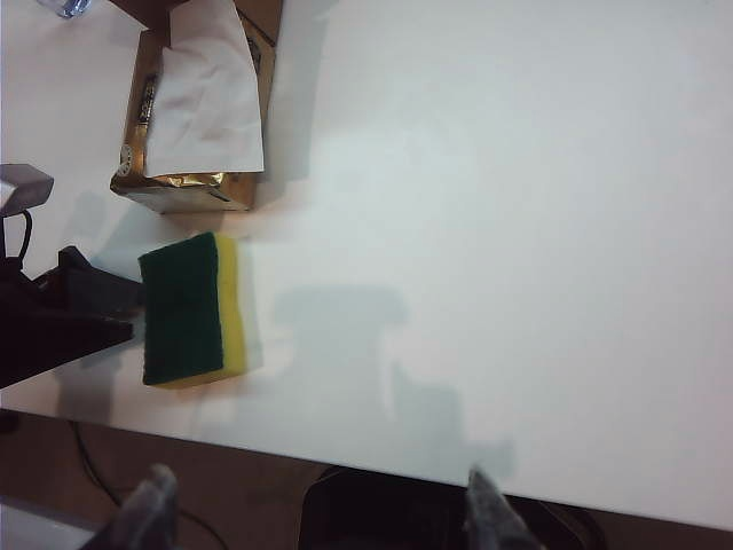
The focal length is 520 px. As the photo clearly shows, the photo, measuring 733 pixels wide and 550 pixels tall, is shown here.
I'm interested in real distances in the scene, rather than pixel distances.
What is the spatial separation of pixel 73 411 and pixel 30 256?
170 mm

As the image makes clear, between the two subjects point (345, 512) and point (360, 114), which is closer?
point (360, 114)

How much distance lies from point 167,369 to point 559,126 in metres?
0.311

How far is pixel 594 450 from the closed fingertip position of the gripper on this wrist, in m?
0.232

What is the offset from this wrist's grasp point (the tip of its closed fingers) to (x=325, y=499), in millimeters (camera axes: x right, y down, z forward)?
(-83, 399, 914)

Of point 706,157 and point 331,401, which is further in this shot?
point 331,401

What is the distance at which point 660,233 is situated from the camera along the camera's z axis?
28.8cm

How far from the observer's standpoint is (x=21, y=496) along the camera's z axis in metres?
1.590

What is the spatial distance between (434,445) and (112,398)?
0.277 m

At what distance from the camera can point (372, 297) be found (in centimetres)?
35.2

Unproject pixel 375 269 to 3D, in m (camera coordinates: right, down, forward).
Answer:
(0.001, -0.002, 0.355)

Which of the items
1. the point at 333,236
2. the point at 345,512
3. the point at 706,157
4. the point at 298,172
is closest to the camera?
the point at 706,157

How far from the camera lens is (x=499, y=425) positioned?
0.303 metres

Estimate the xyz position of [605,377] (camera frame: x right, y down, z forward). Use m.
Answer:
(0.127, 0.057, 0.285)

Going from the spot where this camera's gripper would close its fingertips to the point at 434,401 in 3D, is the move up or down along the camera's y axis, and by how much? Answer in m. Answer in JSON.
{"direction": "down", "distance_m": 0.042}

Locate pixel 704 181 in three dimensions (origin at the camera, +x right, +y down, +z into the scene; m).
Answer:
(0.180, -0.050, 0.283)

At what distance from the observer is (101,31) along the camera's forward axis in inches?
20.99

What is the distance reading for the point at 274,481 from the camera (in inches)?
48.83

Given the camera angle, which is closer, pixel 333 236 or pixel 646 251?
pixel 646 251

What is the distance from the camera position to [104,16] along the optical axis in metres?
0.535

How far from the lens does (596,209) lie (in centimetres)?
30.4

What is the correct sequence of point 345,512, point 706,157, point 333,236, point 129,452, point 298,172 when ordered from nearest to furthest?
point 706,157 < point 333,236 < point 298,172 < point 345,512 < point 129,452

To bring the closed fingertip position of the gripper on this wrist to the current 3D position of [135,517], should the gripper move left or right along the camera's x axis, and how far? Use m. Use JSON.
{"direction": "left", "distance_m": 0.028}

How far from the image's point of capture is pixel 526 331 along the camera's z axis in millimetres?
307

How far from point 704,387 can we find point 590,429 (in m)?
0.060

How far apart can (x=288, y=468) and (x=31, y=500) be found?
3.024 ft

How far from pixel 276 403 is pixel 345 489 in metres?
0.717
